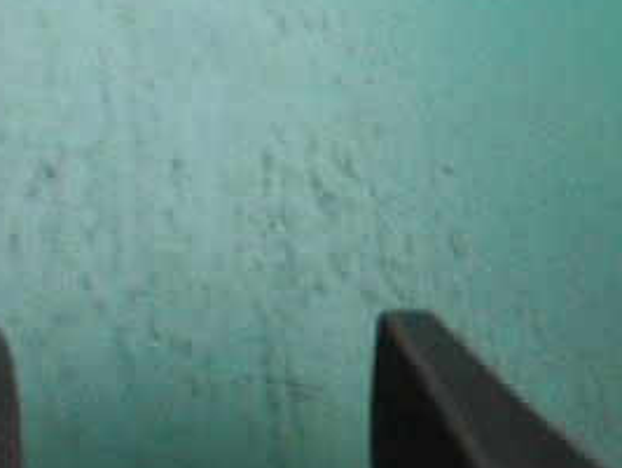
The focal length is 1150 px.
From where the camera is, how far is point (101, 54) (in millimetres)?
284

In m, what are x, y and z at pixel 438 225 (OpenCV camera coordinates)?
(0.039, -0.003, 0.364)

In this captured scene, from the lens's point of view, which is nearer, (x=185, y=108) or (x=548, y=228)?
(x=185, y=108)

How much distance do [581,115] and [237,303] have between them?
0.662 ft

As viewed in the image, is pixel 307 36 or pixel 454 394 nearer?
pixel 454 394

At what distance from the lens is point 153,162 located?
0.287m

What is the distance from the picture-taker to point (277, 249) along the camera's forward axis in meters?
0.311

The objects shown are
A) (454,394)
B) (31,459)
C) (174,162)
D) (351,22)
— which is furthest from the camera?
(351,22)

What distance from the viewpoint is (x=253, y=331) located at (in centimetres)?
29.6

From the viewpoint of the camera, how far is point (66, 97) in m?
0.273

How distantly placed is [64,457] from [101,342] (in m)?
0.027

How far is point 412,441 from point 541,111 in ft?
1.100

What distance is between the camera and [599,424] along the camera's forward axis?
0.393 metres

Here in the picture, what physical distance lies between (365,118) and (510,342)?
83 mm

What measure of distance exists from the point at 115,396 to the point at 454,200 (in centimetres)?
15.1

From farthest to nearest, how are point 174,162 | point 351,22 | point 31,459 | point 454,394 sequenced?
point 351,22 > point 174,162 > point 31,459 > point 454,394

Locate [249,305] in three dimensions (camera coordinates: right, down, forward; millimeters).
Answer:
(-16, 18, 297)

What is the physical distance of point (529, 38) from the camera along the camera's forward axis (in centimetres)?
43.7

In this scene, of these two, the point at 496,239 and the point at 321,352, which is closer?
the point at 321,352

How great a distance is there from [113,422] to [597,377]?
0.197m

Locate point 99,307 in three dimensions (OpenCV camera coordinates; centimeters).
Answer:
(-4.8, 1.7, 26.4)

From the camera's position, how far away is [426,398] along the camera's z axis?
0.100 meters

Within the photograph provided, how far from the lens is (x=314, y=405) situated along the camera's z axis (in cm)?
30.5
